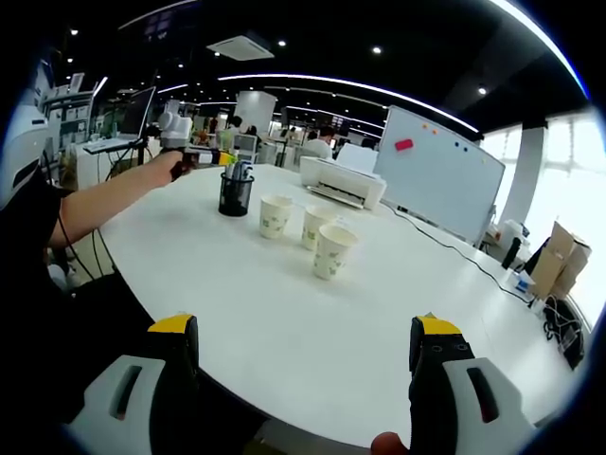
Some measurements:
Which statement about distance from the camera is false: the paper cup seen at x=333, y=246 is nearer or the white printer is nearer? the white printer is nearer
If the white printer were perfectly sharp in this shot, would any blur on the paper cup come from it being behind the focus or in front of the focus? in front of the focus
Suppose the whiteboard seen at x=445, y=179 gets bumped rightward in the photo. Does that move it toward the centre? no
